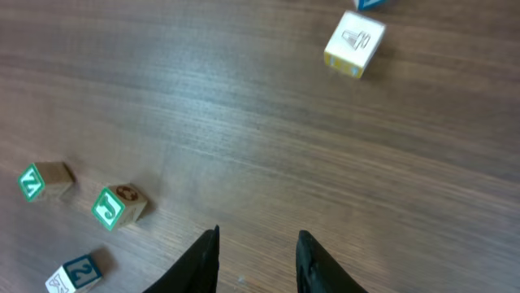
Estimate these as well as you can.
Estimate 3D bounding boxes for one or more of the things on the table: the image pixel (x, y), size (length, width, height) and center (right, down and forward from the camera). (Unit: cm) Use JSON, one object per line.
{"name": "white number block", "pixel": [356, 38], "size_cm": [3.5, 3.1, 3.0], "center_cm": [6.9, -7.2, 19.5]}
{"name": "wooden number block", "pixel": [116, 206], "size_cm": [3.4, 3.3, 3.0], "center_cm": [-12.8, 5.5, 24.7]}

